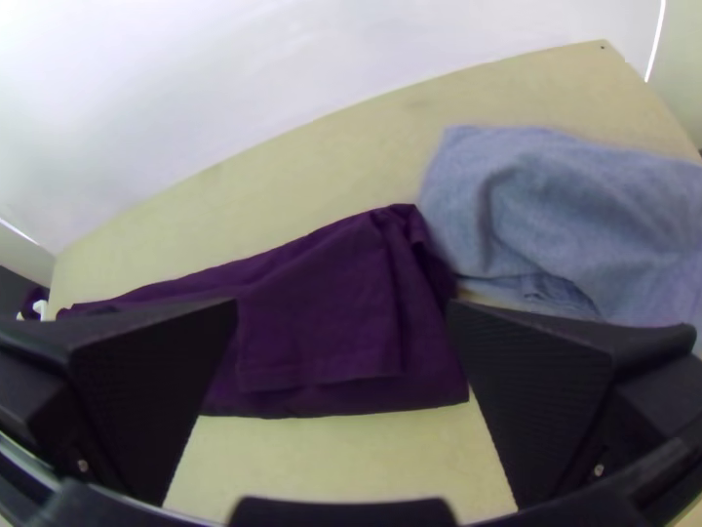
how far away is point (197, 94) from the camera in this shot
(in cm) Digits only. 45.9
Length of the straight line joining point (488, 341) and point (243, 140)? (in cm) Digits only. 59.5
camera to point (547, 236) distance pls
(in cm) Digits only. 21.9
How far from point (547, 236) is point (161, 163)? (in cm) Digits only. 67.3
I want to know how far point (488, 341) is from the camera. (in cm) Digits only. 8.1
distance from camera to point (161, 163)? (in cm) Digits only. 58.5
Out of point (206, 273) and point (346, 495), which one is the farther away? point (206, 273)
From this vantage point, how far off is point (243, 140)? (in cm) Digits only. 56.8
